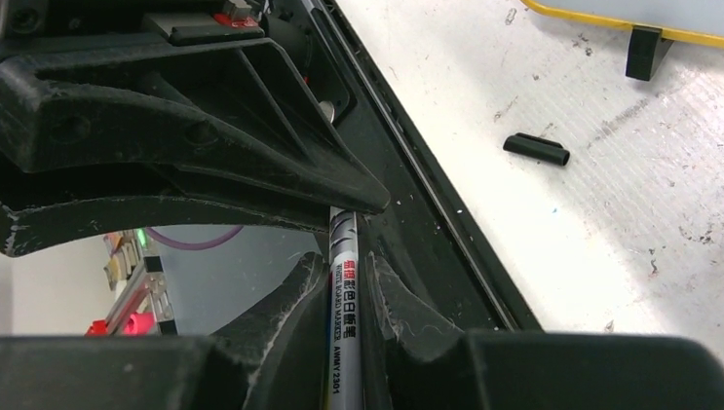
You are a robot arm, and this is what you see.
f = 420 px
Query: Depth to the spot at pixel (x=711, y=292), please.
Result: Roughly 22.4cm from the viewpoint.
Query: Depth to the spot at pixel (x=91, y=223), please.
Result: Roughly 12.1cm from the viewpoint.
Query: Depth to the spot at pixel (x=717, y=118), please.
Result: Roughly 22.5cm from the viewpoint.
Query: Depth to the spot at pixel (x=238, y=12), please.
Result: Roughly 15.2cm from the viewpoint.
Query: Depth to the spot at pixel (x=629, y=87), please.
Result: Roughly 25.3cm from the viewpoint.
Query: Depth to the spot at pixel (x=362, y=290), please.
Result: Roughly 11.8cm from the viewpoint.
